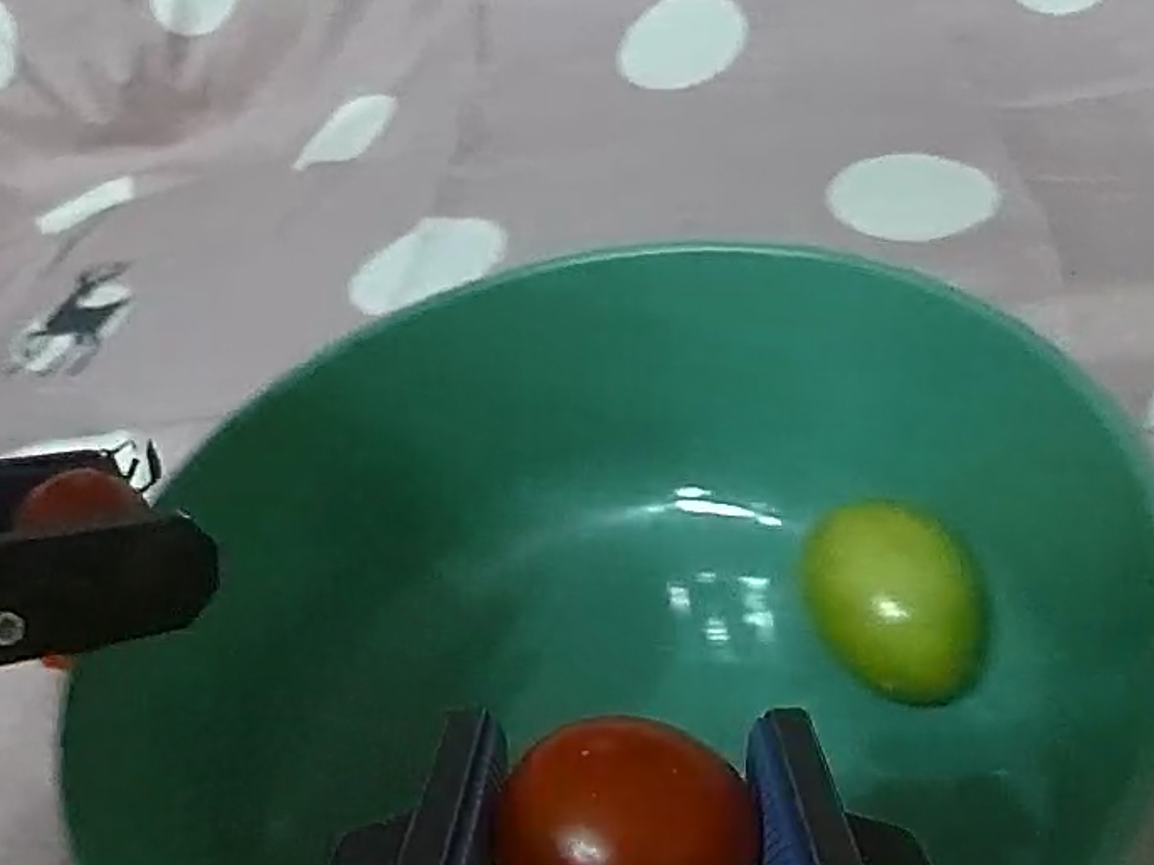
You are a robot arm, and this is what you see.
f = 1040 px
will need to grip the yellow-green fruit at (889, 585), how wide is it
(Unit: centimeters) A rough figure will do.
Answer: 5
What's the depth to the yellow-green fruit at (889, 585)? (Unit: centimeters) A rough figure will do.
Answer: 22
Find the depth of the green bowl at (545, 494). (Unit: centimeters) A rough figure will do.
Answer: 28
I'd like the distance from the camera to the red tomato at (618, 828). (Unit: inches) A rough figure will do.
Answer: 4
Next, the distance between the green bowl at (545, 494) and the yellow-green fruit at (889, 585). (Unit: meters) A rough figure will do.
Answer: 0.10
